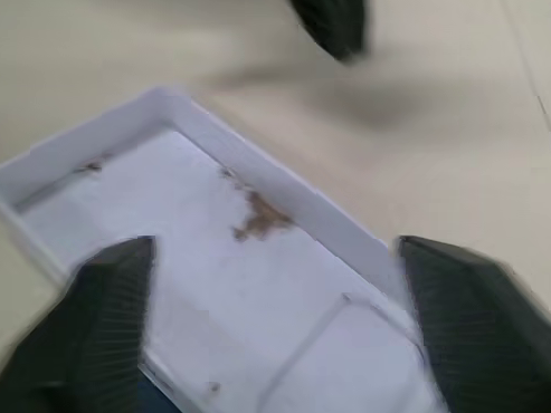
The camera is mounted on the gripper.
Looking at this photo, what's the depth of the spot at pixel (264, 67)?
About 26 cm.
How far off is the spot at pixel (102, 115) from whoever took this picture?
20 cm or so.
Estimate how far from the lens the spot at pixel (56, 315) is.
It's 6 cm away.
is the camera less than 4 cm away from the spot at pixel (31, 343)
nope
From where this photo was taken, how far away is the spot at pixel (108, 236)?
18 cm or so.
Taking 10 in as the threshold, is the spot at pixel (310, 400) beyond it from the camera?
nope
